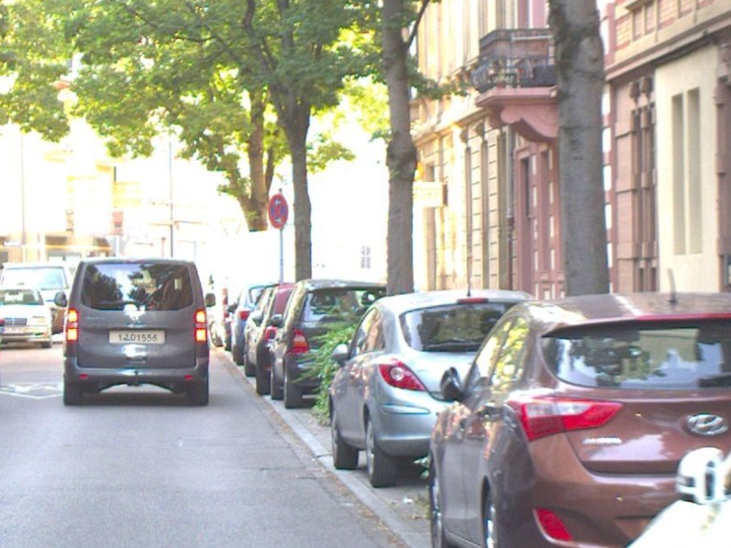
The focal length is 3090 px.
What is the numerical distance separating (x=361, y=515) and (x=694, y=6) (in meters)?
18.6

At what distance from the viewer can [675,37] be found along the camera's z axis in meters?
39.8

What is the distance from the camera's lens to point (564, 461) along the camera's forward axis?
13.5 m

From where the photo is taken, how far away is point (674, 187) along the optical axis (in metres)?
40.1

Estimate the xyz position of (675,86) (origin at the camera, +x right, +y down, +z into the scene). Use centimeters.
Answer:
(393, -236, 3957)

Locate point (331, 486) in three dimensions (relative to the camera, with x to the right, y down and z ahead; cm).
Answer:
(-26, 163, 2390)

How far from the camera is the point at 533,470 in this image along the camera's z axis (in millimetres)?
13535

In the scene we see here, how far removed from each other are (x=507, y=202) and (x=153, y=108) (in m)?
13.0

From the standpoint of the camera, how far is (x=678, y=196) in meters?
40.1

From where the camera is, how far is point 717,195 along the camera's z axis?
36.9 metres

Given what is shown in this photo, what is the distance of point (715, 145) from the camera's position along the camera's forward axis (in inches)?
1452

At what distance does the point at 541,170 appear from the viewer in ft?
176

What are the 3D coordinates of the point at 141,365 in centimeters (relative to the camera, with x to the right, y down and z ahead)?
(-277, 113, 3822)

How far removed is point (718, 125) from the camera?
1451 inches
